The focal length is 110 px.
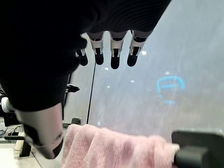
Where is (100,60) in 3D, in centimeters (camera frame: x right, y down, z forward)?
(-1.1, -4.9, 18.9)

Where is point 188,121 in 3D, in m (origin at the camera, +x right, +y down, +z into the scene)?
(0.130, 0.052, 0.176)

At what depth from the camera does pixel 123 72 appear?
318mm

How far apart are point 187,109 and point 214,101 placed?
0.04 metres

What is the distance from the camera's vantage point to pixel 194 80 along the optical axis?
189 millimetres

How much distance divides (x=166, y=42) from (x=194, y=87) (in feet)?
0.39

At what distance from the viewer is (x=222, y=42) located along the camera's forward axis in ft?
0.58

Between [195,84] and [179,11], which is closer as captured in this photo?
[195,84]

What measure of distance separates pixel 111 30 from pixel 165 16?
264mm

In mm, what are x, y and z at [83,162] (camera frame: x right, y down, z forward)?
(-39, 125, 190)

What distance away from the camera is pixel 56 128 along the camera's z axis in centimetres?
7.6

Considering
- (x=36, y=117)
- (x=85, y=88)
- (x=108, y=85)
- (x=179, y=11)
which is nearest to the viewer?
(x=36, y=117)

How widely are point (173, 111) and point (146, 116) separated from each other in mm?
51

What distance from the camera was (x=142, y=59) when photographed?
0.929 ft

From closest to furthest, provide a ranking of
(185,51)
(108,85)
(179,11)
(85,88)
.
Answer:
1. (185,51)
2. (179,11)
3. (108,85)
4. (85,88)

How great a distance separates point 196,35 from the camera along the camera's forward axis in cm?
21.0

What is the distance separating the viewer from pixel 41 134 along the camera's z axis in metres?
0.07

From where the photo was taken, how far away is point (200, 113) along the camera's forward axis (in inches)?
6.67

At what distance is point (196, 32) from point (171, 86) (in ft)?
0.37

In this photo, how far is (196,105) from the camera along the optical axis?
176 mm

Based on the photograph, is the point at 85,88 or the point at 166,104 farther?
the point at 85,88

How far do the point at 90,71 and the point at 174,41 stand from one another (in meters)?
0.31
